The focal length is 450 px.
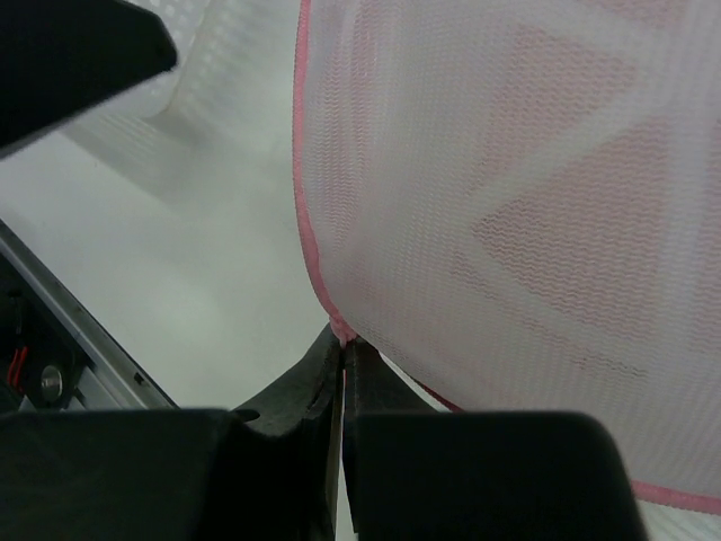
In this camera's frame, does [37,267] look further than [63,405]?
Yes

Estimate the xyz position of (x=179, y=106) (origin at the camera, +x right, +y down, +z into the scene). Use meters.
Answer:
(-0.134, -0.123, 0.324)

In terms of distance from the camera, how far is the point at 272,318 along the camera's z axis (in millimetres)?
274

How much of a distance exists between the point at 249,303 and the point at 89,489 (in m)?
0.257

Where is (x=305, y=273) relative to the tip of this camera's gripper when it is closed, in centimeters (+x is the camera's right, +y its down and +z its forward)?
(-2.8, -1.9, 11.5)

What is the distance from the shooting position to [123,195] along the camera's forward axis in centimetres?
34.8

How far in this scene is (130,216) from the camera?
0.342 m

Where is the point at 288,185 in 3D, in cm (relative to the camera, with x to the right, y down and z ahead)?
(-4.5, -5.4, 27.4)

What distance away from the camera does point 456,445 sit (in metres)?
0.032

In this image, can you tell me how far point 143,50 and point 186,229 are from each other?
20.7 centimetres

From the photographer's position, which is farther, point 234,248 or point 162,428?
point 234,248

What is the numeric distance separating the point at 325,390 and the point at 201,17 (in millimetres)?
326

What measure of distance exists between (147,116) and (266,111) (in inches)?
4.53

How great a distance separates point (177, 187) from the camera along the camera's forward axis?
32.0 centimetres

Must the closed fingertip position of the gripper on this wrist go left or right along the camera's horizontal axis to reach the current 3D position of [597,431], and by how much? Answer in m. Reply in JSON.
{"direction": "right", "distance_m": 0.023}

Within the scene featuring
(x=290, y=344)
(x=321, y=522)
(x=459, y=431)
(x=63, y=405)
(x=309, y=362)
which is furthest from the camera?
(x=63, y=405)

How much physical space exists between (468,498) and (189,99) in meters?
0.348

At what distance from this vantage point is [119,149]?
1.160ft

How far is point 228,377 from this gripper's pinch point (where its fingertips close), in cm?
16.8

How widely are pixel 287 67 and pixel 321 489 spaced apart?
27.3cm

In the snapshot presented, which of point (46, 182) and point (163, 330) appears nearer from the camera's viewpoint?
point (163, 330)

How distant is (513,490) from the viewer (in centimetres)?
3.0

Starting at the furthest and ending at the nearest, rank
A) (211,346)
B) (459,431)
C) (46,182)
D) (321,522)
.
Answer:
1. (46,182)
2. (211,346)
3. (321,522)
4. (459,431)

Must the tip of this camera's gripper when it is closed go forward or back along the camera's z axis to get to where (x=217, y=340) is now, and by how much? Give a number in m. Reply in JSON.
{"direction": "forward", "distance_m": 0.144}

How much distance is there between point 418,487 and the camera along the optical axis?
0.031 meters

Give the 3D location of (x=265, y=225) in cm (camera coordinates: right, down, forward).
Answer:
(-6.1, -3.0, 28.1)

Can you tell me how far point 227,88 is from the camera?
0.304 metres
